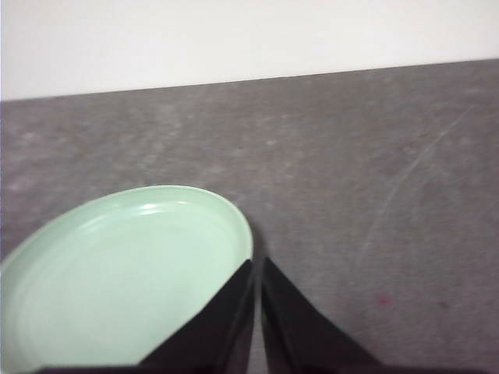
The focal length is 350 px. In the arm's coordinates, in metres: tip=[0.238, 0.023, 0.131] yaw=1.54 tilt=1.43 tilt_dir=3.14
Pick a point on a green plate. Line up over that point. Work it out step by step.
Green plate: pixel (125, 272)
Spot straight below the gripper: below the picture
Error right in the picture ≈ -0.127 m
Error up in the picture ≈ 0.123 m
Picture right, in the arm's axes = (cos(yaw), sin(yaw)) = (cos(1.54), sin(1.54)) = (0.031, 1.000)
Picture up, in the arm's axes = (-sin(yaw), cos(yaw)) = (-1.000, 0.031)
Move = error right × picture right + error up × picture up = -0.127 × (0.031, 1.000) + 0.123 × (-1.000, 0.031) = (-0.127, -0.123) m
New position = tip + move = (0.238, 0.023) + (-0.127, -0.123) = (0.111, -0.100) m
Length of the move = √((-0.127)² + (-0.123)²) = 0.177 m
Lined up already (within 0.02 m)? 0.177 ≥ 0.02, so no
